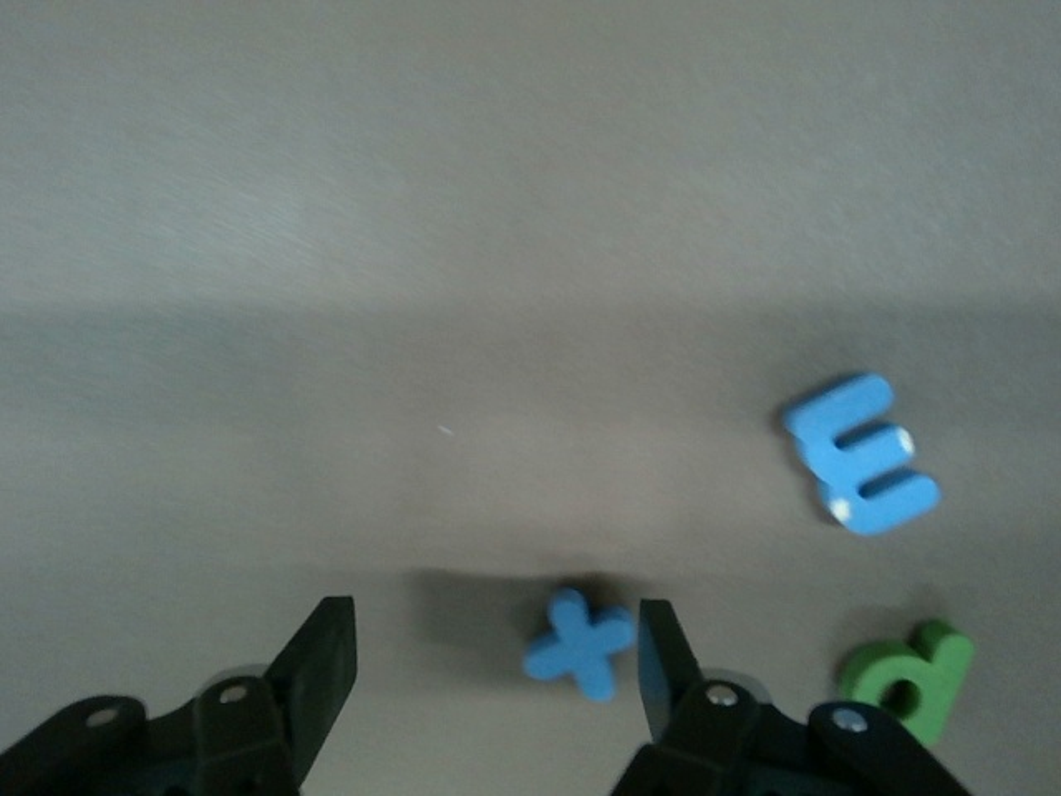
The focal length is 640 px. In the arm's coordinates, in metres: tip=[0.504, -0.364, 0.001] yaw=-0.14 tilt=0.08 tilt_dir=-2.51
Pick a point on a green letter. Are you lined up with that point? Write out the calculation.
Green letter: at (909, 677)
Spot straight below the gripper: (498, 634)
Gap right in the picture ≈ 0.104 m
Gap up in the picture ≈ -0.007 m
Picture right, in the arm's axes = (cos(yaw), sin(yaw)) = (cos(-0.14), sin(-0.14)) = (0.990, -0.140)
Picture up, in the arm's axes = (-sin(yaw), cos(yaw)) = (0.140, 0.990)
Move = gap right × picture right + gap up × picture up = 0.104 × (0.990, -0.140) + (-0.007) × (0.140, 0.990) = (0.102, -0.021) m
New position = tip + move = (0.504, -0.364) + (0.102, -0.021) = (0.606, -0.385) m
Distance to move = √(0.102² + (-0.021)²) = 0.104 m
Lined up (within 0.02 m)? 0.104 ≥ 0.02, so no
